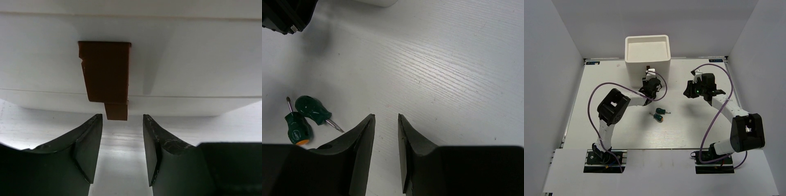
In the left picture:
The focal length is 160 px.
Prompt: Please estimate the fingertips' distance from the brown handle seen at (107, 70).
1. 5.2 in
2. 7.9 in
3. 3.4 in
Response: 3.

